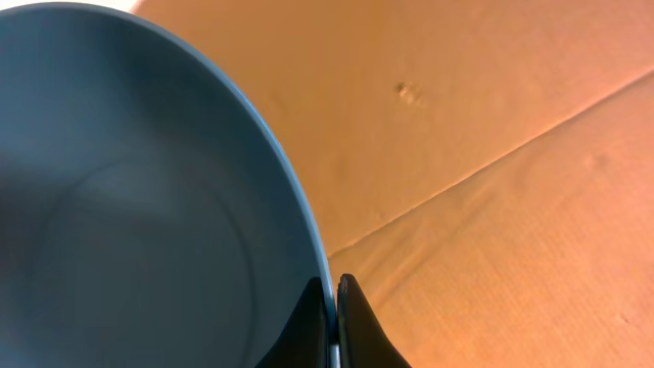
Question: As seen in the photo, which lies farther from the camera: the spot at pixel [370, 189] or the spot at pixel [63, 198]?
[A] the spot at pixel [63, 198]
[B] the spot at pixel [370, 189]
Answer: [B] the spot at pixel [370, 189]

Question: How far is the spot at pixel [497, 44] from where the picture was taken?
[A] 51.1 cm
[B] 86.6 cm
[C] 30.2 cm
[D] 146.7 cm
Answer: [C] 30.2 cm

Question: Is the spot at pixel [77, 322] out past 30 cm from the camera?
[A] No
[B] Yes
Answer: [A] No

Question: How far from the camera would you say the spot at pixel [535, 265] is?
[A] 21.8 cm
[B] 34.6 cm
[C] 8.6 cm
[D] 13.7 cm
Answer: [B] 34.6 cm

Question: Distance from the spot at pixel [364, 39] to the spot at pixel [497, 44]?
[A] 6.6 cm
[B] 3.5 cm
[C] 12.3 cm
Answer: [C] 12.3 cm

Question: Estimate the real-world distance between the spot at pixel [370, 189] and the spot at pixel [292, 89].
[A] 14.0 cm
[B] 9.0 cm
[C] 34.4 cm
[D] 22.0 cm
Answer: [A] 14.0 cm

